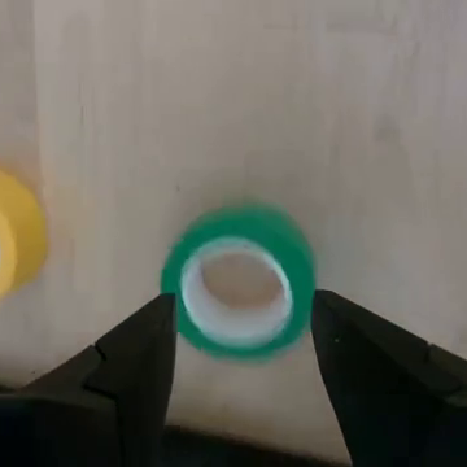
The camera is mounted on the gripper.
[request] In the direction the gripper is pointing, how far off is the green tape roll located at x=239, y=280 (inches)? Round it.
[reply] 3
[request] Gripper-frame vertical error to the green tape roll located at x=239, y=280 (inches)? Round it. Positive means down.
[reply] 1
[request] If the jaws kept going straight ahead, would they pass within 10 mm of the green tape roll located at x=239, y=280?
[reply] No.
